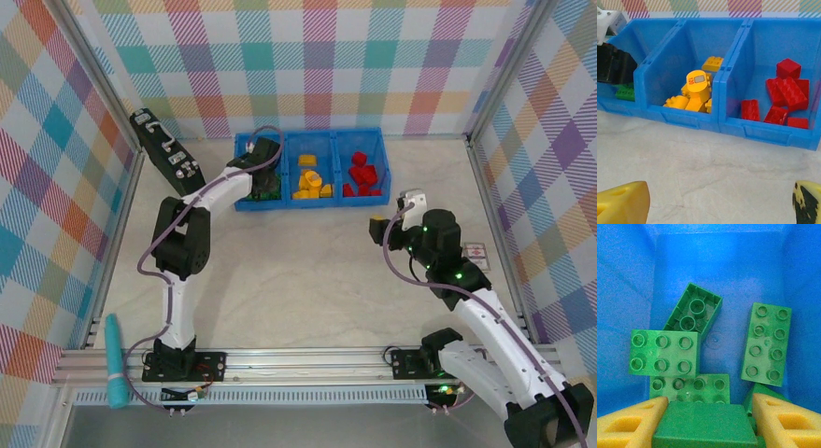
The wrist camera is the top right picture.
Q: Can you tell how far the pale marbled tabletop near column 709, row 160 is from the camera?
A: 35.7 cm or so.
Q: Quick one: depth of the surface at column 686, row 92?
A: Depth: 43.4 cm.
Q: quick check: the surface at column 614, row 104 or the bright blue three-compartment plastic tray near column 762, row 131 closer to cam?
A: The bright blue three-compartment plastic tray near column 762, row 131, I think.
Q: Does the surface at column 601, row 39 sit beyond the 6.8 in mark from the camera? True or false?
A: True
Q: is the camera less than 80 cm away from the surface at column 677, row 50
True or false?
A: True
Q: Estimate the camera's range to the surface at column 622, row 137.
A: Somewhere near 43.1 cm.
